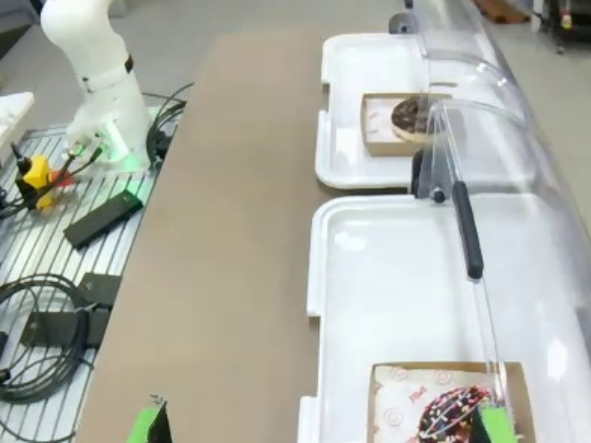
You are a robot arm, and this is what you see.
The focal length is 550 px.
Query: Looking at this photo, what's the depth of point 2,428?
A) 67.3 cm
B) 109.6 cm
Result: A
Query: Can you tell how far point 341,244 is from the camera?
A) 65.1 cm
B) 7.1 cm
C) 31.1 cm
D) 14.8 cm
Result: A
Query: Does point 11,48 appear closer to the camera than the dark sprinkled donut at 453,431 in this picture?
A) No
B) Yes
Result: A
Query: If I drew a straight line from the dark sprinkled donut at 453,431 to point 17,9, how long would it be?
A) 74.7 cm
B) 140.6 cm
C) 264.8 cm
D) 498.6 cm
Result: D
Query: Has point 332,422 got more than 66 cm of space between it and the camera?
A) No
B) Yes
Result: A
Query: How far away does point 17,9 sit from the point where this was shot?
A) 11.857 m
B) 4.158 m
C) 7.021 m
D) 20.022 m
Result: B
